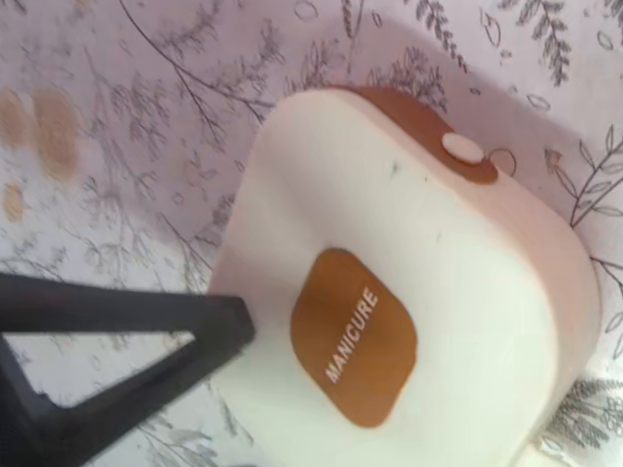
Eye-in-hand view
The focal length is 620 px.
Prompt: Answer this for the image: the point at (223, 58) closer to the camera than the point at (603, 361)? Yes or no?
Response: No

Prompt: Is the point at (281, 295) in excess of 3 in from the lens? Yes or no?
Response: Yes

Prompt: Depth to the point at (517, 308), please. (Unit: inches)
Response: 5.2 in

